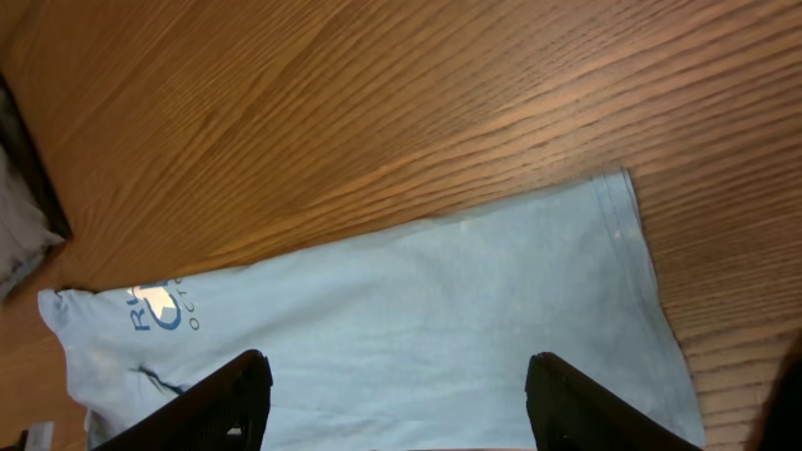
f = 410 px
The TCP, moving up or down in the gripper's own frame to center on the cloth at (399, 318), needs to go 124 mm down.
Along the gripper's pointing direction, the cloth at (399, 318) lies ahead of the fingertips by 181 mm.
